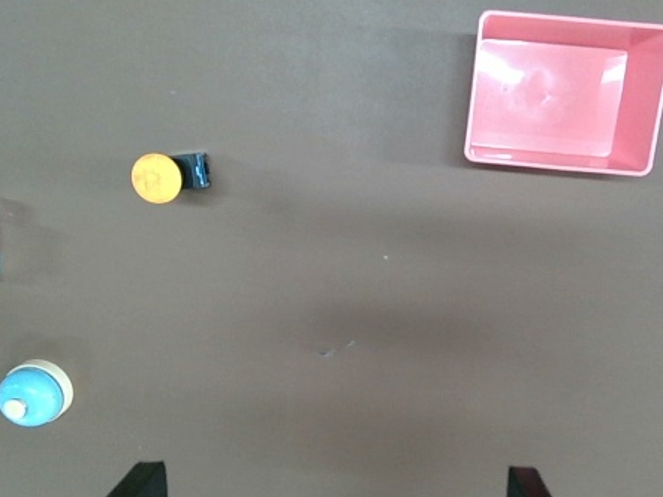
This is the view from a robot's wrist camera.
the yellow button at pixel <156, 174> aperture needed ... 4 centimeters.
